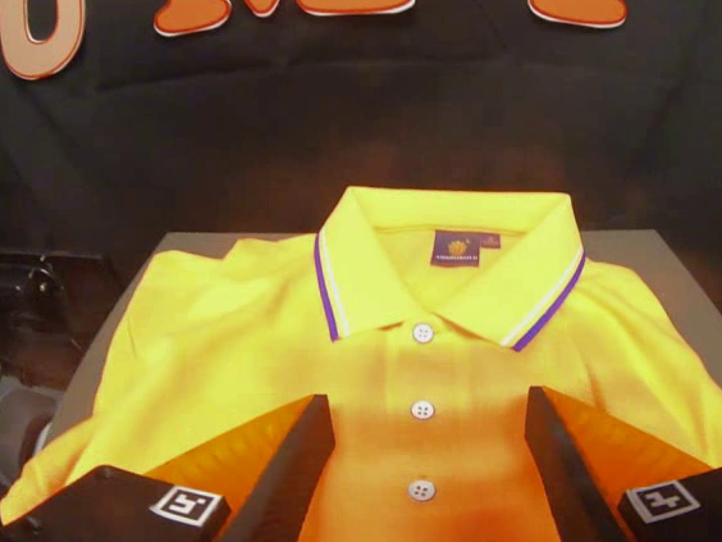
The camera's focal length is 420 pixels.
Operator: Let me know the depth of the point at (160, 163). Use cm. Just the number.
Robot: 66.0
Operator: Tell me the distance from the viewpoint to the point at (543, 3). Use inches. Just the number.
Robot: 17.6
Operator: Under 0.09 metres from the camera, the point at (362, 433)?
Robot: no
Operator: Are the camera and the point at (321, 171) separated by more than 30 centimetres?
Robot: yes
